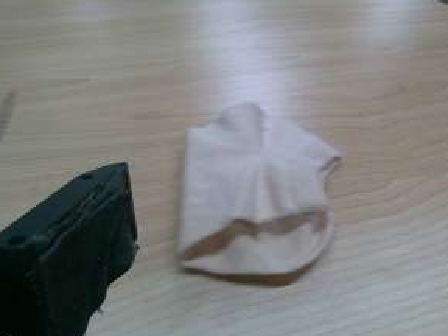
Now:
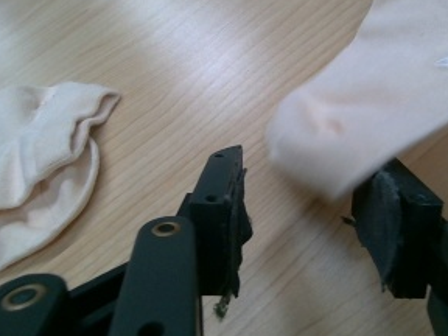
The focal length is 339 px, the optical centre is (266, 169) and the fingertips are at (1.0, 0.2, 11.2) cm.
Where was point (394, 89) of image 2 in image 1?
out of view
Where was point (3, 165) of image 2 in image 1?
[253, 180]
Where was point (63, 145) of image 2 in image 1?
[320, 195]
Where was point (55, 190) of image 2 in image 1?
[290, 225]
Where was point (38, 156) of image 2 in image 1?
[294, 191]
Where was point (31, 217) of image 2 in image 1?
[262, 237]
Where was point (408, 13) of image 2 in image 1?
out of view
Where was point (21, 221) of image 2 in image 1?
[251, 236]
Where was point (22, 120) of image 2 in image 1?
[259, 140]
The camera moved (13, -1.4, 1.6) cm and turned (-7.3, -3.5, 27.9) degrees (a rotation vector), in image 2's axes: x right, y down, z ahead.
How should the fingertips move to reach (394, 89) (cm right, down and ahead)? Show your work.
Match in image 1: out of view, so can't triangulate
Estimated depth ≈ 10.2 cm
Right of the camera = (x − centre x) × depth / focal length = (394 − 266) × 10.2 / 339 = 3.9 cm
Down from the camera = (y − centre y) × depth / focal length = (89 − 169) × 10.2 / 339 = -2.4 cm
Offset = (right, down, depth) − fingertips = (3.9, -2.4, 10.2) − (1.0, 0.2, 11.2) = (2.9, -2.6, -1.0) cm
Between the fingers? no
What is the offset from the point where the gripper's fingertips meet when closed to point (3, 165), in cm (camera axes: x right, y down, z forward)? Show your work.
Match in image 1: (253, 180)
Lens distortion: small
With the camera's turn undone = (253, 180) rotated by (7.3, 3.5, -27.9) degrees = (269, 138)
Disparity in x = 269 − 3 = 266 px
Pixels from centre = 269 − 266 = 3 px
Depth = (focal length × move right − pixels from centre × move ahead) / disparity = (339 × 13 − 3 × 1.6) / 266 = (4407 − 4.8) / 266 = 4402.2 / 266 = 16.5 cm
Right of the camera = (x − centre x) × depth / focal length = (3 − 266) × 16.5 / 339 = -12.8 cm
Down from the camera = (y − centre y) × depth / focal length = (165 − 169) × 16.5 / 339 = -0.2 cm
Offset = (right, down, depth) − fingertips = (-12.8, -0.2, 16.5) − (1.0, 0.2, 11.2) = (-13.8, -0.4, 5.3) cm
Between the fingers? no
